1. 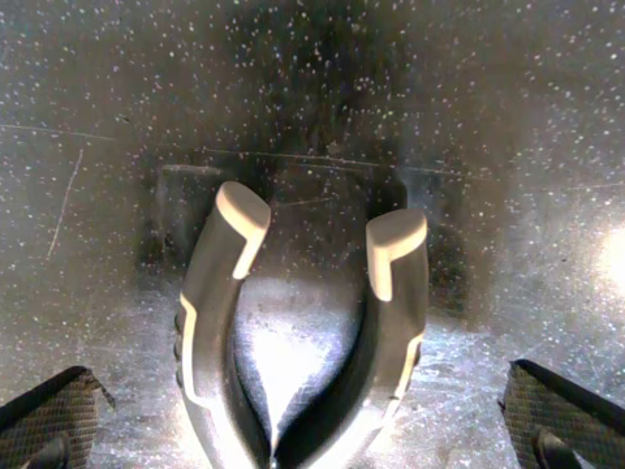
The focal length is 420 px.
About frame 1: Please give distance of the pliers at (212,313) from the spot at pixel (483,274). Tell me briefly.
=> ~65 millimeters
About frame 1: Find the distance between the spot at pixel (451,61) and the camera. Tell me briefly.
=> 85 millimeters or so.
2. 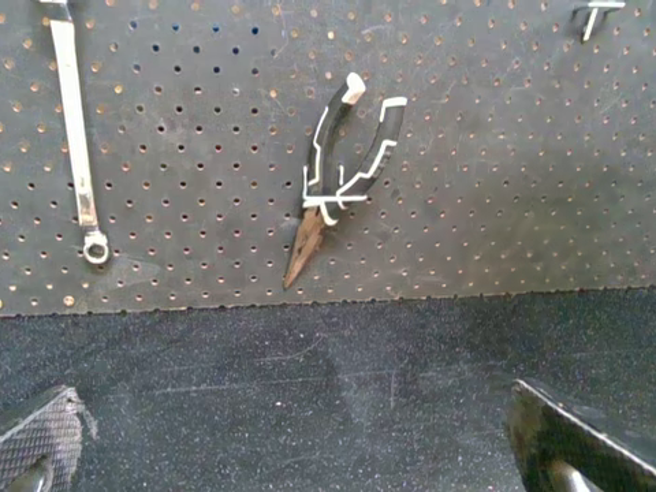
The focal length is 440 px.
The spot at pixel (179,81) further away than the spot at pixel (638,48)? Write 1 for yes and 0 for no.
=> 0
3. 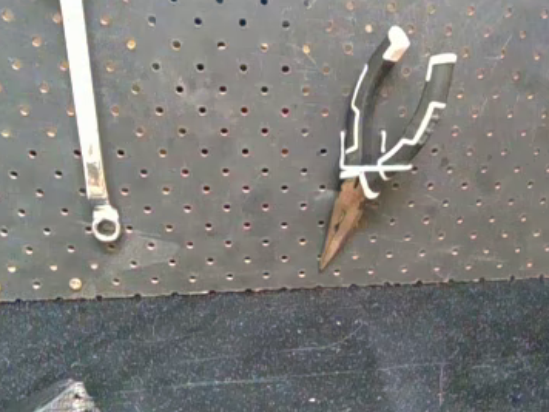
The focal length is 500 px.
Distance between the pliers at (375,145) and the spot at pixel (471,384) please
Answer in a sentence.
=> It comes to 163 millimeters.
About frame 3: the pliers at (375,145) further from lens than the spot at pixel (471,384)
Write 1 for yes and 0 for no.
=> 1
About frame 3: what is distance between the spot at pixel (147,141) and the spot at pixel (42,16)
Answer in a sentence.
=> It comes to 88 millimeters.
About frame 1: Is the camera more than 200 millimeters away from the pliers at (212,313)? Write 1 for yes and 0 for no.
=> 0
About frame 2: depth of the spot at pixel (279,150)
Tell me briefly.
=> Roughly 322 millimeters from the viewpoint.
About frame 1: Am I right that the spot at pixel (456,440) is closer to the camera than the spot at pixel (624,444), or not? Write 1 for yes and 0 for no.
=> 0
